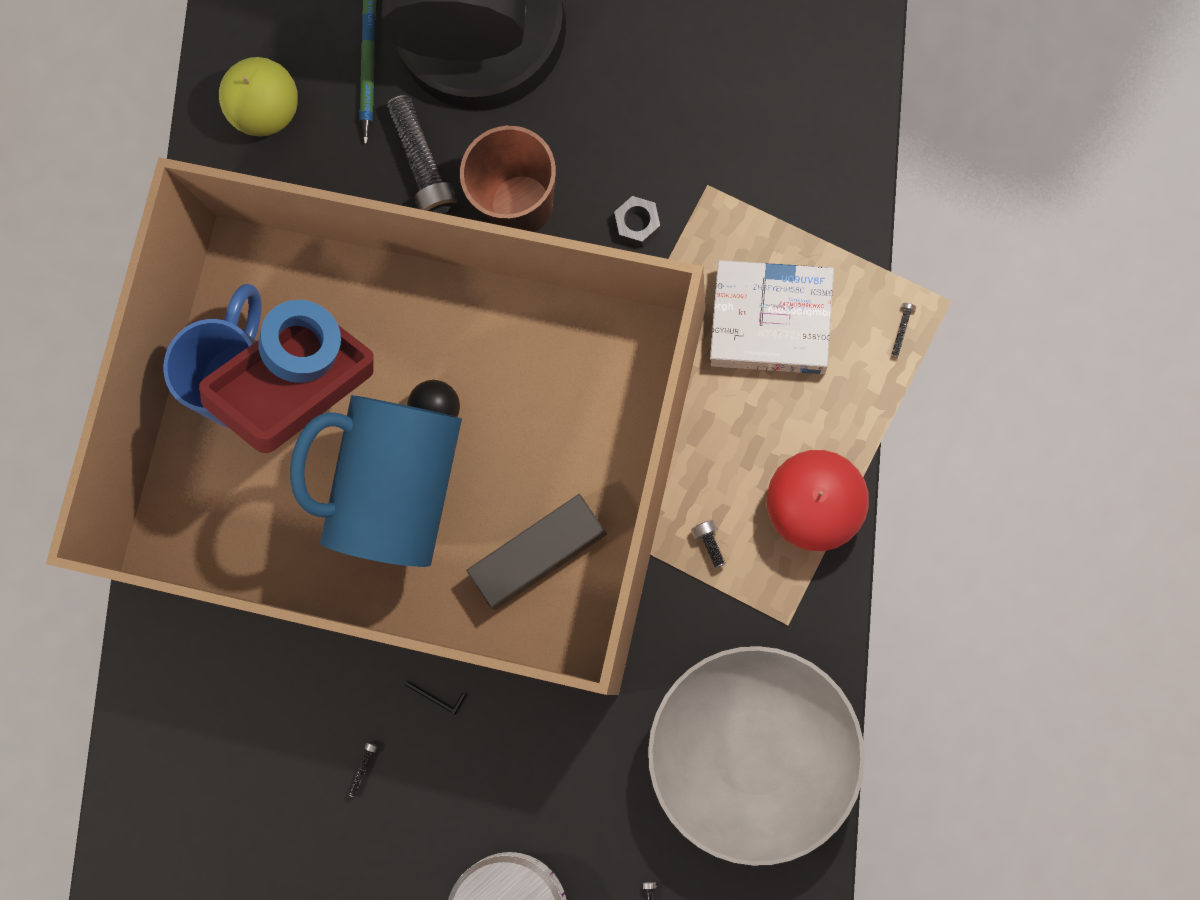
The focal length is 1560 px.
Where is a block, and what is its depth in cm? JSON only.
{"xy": [536, 552], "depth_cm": 114.7}
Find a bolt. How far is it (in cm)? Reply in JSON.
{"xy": [421, 159], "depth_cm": 121.0}
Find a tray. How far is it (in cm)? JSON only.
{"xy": [277, 399], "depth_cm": 111.2}
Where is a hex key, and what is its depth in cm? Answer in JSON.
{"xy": [436, 700], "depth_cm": 116.5}
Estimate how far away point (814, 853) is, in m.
1.13
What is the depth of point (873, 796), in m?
1.73
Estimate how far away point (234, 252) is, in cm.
123.1
